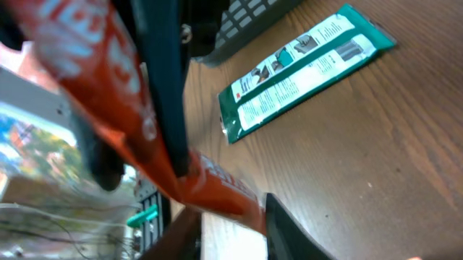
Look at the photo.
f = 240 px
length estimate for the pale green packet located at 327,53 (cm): 30
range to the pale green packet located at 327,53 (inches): 15
